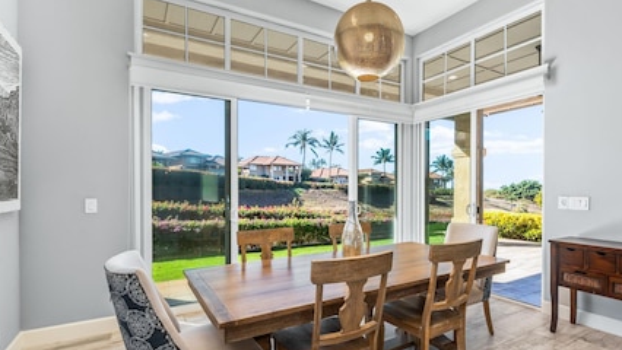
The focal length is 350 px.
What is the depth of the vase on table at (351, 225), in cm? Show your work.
Edges: (353, 200), (353, 256)
True size: about 36.7 cm
Size in the image = 256 - 200 = 56 px
Distance = focal length * true size / size in the image = 350 * 36.7 / 56 = 229.4 cm
